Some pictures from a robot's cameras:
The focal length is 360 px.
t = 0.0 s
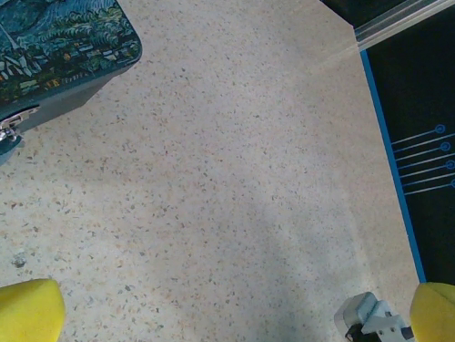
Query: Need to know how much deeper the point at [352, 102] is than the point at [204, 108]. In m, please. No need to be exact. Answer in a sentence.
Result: Subtracting the depth of the point at [204, 108] from that of the point at [352, 102] gives 0.28 metres.
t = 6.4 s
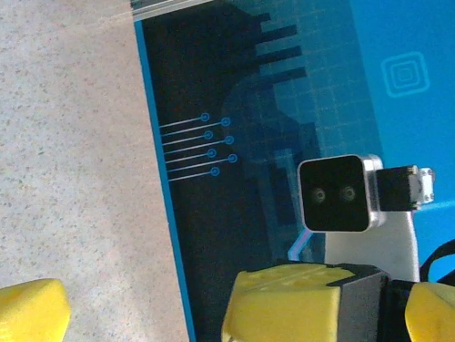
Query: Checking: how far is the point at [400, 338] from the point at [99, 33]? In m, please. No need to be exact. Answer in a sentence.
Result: The actual distance between the point at [400, 338] and the point at [99, 33] is close to 0.53 metres.
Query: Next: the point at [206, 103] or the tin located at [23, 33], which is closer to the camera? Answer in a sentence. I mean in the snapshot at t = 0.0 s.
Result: Measured from the camera, the closer of the point at [206, 103] and the tin located at [23, 33] is the tin located at [23, 33].
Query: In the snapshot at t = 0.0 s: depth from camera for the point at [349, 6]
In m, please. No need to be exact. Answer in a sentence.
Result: In camera coordinates, the point at [349, 6] has a depth of 0.72 metres.
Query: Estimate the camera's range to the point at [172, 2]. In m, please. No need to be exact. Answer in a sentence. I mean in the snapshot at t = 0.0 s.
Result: The point at [172, 2] has a depth from the camera of 0.36 metres.
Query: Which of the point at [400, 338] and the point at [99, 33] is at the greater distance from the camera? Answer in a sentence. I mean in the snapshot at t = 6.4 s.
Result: Of the point at [400, 338] and the point at [99, 33], the one sitting further away is the point at [99, 33].
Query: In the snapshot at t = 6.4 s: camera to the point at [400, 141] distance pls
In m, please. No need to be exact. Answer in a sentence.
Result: The camera sees the point at [400, 141] at a depth of 0.64 metres.
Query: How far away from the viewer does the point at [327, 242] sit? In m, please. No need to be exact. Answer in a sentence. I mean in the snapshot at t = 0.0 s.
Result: The point at [327, 242] has a depth from the camera of 0.45 metres.
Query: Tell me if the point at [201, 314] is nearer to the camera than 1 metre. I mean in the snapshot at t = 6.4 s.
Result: Yep.
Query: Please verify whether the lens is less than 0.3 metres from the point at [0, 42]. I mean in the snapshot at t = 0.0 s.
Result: Yep.
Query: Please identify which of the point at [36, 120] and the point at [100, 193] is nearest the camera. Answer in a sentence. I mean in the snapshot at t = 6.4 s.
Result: Depth-wise, of the point at [36, 120] and the point at [100, 193], the nearer is the point at [36, 120].
